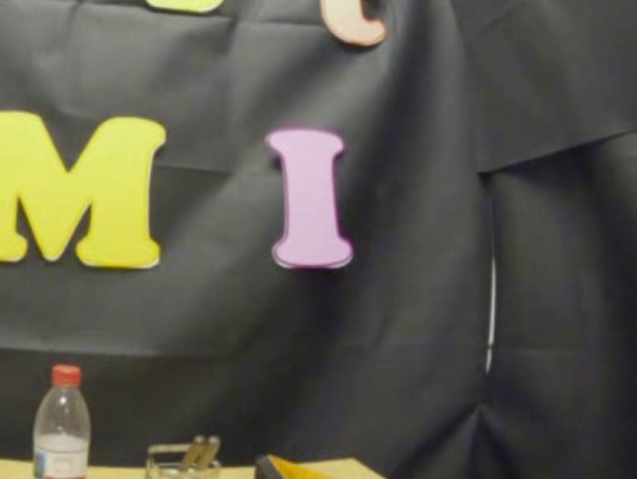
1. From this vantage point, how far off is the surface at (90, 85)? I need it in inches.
36.0 in
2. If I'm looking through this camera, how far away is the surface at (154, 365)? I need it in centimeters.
88.8 cm
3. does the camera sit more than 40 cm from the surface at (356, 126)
yes
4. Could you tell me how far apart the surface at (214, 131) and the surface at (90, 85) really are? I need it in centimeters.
26.5 cm
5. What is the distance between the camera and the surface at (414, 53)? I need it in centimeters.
119.0 cm
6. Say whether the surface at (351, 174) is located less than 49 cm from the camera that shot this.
no
